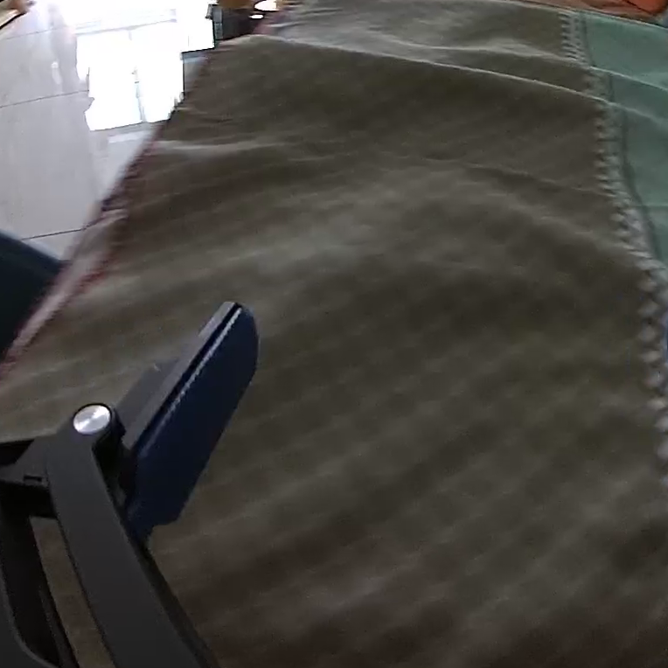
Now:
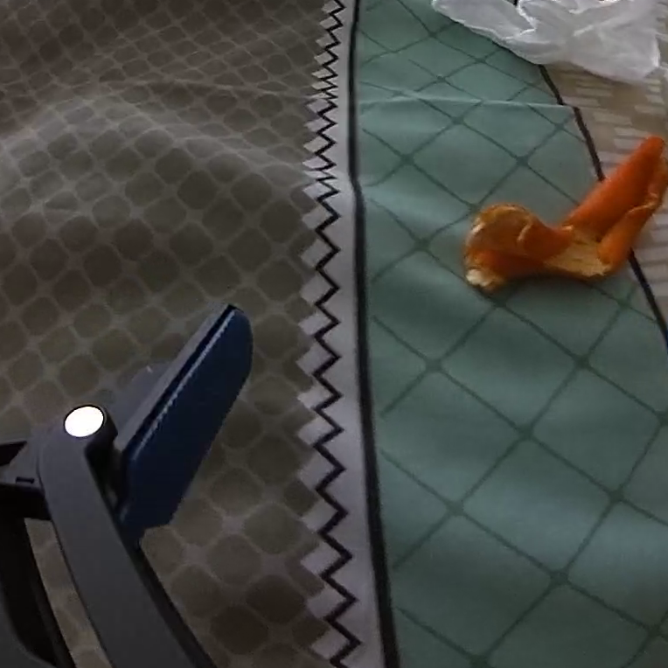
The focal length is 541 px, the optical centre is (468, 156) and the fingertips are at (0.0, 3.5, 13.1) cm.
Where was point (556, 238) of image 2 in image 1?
out of view
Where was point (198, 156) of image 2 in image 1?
[561, 233]
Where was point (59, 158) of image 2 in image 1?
[434, 219]
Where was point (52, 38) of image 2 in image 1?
[365, 109]
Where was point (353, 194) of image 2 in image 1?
[667, 271]
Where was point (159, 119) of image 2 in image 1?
[512, 199]
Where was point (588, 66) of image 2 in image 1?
out of view
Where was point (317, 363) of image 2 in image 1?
[658, 382]
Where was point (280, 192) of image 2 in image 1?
[621, 265]
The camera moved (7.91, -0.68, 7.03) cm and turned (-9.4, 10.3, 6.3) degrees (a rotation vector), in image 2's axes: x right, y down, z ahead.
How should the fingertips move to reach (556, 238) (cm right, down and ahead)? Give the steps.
Same point in image 1: out of view, so can't triangulate
Depth ≈ 14.8 cm
Right of the camera = (x - centre x) * depth / focal length = (556 - 468) * 14.8 / 541 = 2.4 cm
Down from the camera = (y - centre y) * depth / focal length = (238 - 156) * 14.8 / 541 = 2.2 cm
From the fingertips = (right, down, depth) - fingertips = (2.4, 2.2, 14.8) - (0.0, 3.5, 13.1) = (2.4, -1.3, 1.7) cm
Between the fingers? no
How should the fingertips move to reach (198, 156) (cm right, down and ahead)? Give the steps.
Same point in image 1: (561, 233)
Lens distortion: too large to triangulate
Depth ≈ 15.0 cm
Right of the camera ≈ -8.2 cm
Down from the camera ≈ 0.0 cm
From the fingertips = (right, down, depth) - fingertips = (-8.2, 0.0, 15.0) - (0.0, 3.5, 13.1) = (-8.2, -3.5, 1.9) cm
Between the fingers? no
